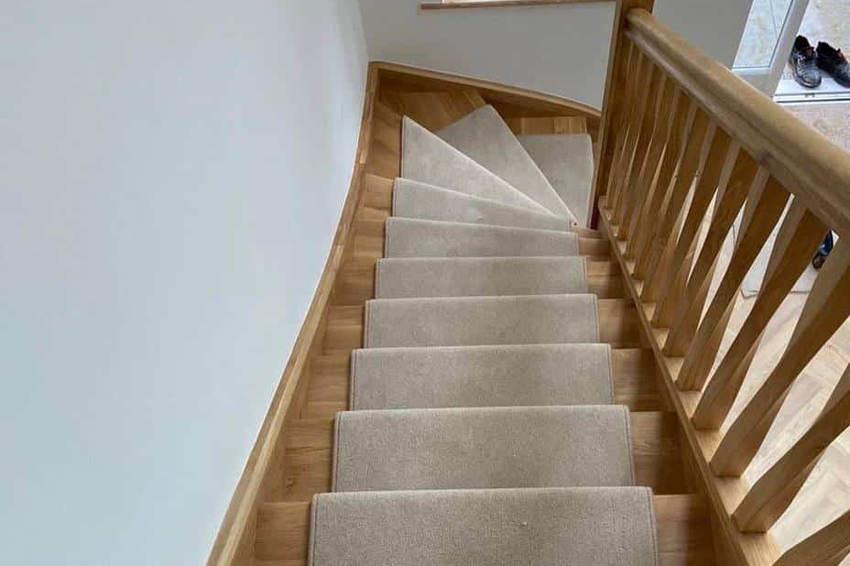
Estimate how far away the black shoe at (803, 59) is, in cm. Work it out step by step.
Edge pixels: (797, 35), (810, 89)
Actual span across the line of sight ≈ 34.0 cm
Span in pixels = √((810 - 797)² + (89 - 35)²) = 56 px
Focal length ≈ 760 px
Depth = focal length · actual span / span in pixels = 760 · 34.0 / 56 = 461.4 cm
